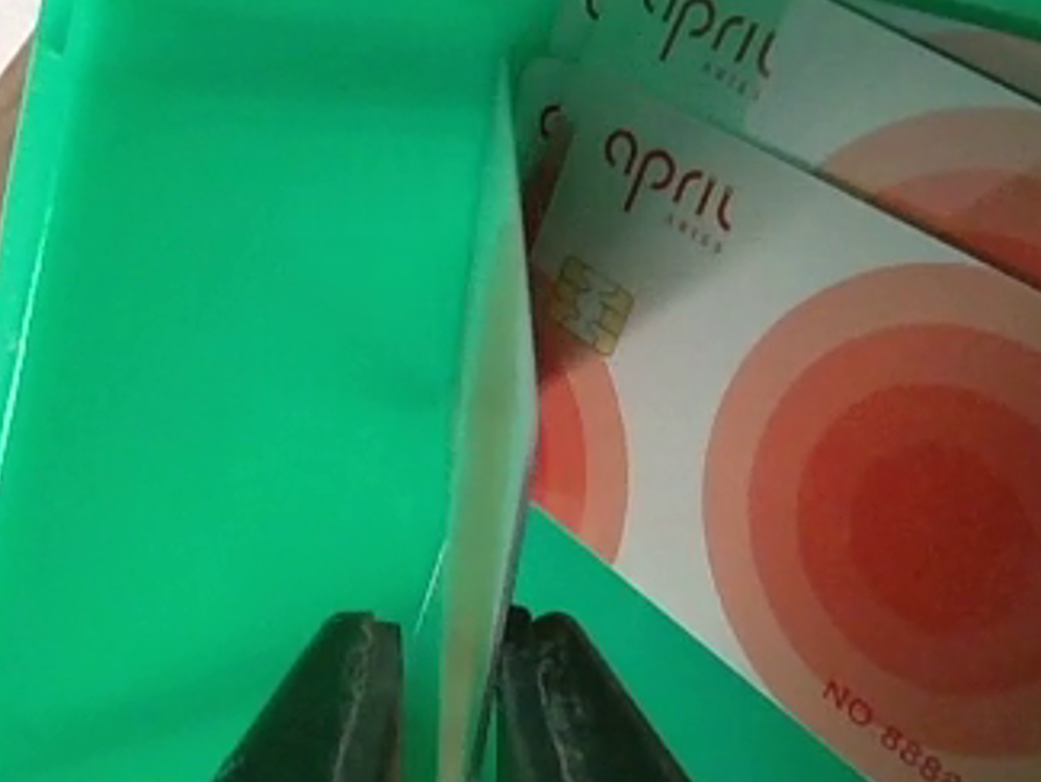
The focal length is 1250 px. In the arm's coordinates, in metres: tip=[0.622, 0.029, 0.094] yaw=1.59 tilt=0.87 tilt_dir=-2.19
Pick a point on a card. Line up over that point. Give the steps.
Card: at (991, 540)
Where the gripper would land: (805, 571)
Error right in the image ≈ 0.020 m
Error up in the image ≈ 0.006 m
Image right, in the arm's axes = (cos(yaw), sin(yaw)) = (cos(1.59), sin(1.59)) = (-0.019, 1.000)
Image up, in the arm's axes = (-sin(yaw), cos(yaw)) = (-1.000, -0.019)
Move = error right · image right + error up · image up = 0.020 · (-0.019, 1.000) + 0.006 · (-1.000, -0.019) = (-0.006, 0.020) m
Goal = tip + move = (0.622, 0.029) + (-0.006, 0.020) = (0.616, 0.049) m
Length of the move = √((-0.006)² + 0.020²) = 0.021 m
Lined up to begin with (within 0.02 m)? 0.021 ≥ 0.02, so no
